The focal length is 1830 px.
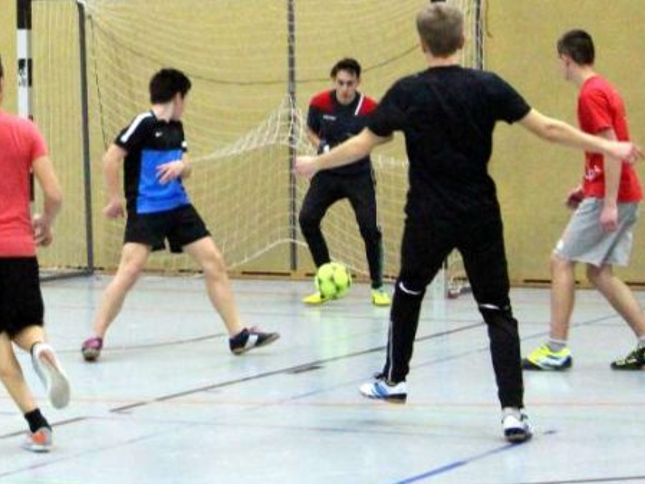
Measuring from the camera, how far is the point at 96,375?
11591 millimetres

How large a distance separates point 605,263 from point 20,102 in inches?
303

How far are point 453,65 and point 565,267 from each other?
107 inches

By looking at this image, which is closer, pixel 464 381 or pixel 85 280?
pixel 464 381

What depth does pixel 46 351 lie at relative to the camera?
8.76m

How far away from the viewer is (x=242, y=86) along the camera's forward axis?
18452 mm

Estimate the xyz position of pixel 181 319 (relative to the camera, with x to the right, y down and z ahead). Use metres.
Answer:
(-1.13, 0.62, 14.72)

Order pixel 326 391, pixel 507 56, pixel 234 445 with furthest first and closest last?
pixel 507 56 → pixel 326 391 → pixel 234 445

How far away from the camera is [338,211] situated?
721 inches

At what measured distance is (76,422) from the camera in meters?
9.74

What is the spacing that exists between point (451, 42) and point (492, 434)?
1.99 m

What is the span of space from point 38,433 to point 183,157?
153 inches

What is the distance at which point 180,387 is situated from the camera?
11.0 meters

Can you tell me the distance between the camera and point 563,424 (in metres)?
9.60

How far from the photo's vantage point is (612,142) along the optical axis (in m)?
9.05

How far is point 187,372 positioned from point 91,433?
2278mm

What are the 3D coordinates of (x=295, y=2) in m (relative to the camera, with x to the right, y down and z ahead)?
(-0.27, -2.40, 18.31)

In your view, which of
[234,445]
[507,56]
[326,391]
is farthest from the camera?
[507,56]

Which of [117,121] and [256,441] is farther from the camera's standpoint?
[117,121]

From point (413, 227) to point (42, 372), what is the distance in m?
1.97

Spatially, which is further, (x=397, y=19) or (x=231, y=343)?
(x=397, y=19)

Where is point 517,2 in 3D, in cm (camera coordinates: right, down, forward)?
(186, -228, 1741)

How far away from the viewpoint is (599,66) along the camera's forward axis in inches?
675
